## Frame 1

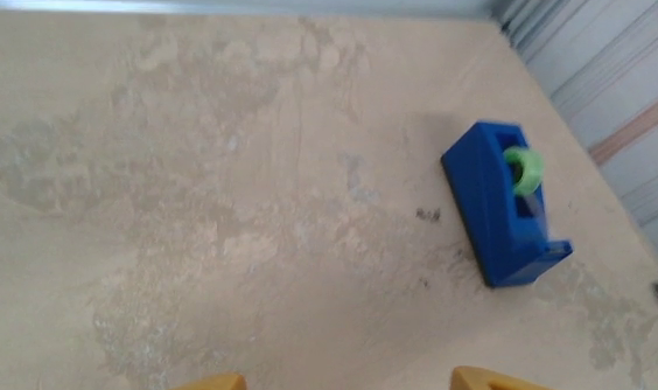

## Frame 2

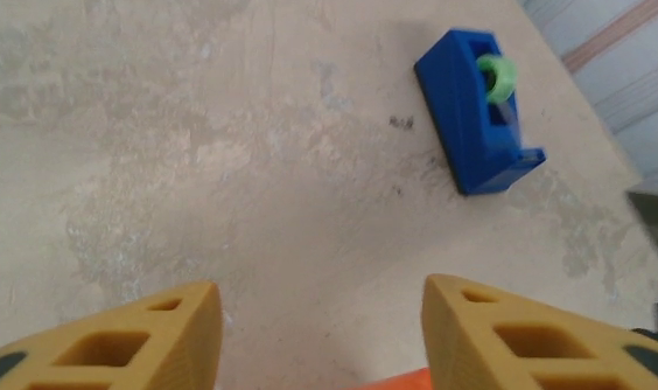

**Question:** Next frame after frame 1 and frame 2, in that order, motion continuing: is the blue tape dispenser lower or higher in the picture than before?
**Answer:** Higher

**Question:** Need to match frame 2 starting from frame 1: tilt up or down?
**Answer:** Down

